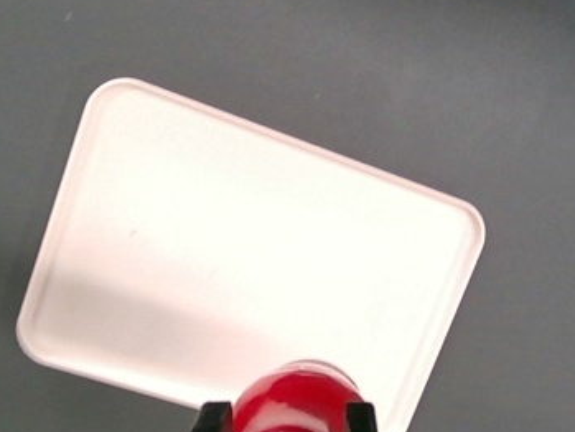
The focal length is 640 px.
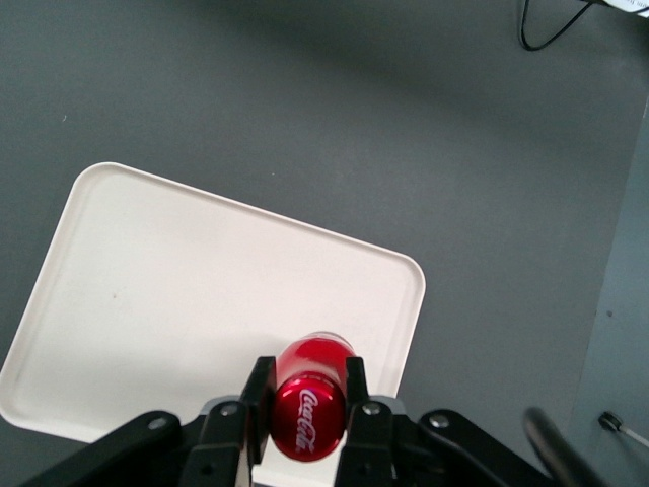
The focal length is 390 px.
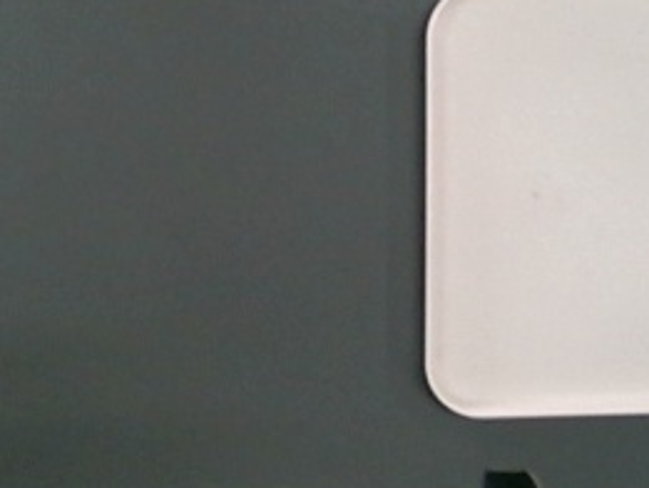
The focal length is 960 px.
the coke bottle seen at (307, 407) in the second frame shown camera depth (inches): 5.3
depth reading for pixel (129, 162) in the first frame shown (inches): 22.0
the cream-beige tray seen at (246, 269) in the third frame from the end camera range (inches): 23.0
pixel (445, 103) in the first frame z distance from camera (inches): 22.8
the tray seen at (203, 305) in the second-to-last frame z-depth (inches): 15.6
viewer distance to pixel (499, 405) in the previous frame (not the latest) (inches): 17.2
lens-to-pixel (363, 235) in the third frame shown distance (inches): 22.9
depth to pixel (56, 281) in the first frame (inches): 22.5
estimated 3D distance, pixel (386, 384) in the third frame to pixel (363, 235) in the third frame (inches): 3.7
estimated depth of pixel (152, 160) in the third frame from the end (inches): 22.1
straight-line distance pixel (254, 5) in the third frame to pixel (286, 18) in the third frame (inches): 0.8
